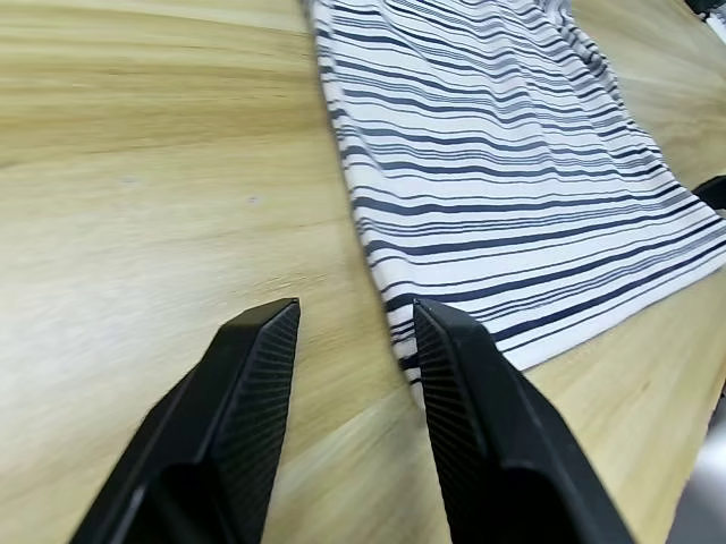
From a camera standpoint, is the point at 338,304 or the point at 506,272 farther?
the point at 506,272

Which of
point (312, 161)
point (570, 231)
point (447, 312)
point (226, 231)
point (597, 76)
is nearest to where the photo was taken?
point (447, 312)

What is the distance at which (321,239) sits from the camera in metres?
0.125

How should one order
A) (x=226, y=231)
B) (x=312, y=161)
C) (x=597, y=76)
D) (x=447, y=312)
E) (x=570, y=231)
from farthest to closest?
(x=597, y=76)
(x=570, y=231)
(x=312, y=161)
(x=226, y=231)
(x=447, y=312)

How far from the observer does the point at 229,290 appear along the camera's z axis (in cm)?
10.6

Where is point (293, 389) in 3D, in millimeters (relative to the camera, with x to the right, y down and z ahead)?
(-21, 29, 102)

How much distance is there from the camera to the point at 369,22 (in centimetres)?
17.5

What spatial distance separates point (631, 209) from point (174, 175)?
27.2cm

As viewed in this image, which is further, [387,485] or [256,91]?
[256,91]

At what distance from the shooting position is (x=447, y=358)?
68 mm

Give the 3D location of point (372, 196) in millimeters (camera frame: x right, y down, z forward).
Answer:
(3, -38, 137)

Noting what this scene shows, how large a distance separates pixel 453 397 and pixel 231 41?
16.0 centimetres

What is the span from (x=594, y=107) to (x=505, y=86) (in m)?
0.107

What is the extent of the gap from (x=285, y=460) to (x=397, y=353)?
0.049 metres

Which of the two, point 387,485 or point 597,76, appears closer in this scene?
point 387,485

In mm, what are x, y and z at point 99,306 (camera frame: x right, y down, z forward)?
(-70, 4, 90)

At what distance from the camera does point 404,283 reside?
0.126m

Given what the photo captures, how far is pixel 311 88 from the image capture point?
0.148 meters

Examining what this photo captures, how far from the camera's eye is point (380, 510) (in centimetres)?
9.9

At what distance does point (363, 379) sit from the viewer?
11.2 centimetres

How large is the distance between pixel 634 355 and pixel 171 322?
20.5cm

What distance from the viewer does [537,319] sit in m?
0.150

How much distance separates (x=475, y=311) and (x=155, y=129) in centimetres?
13.1
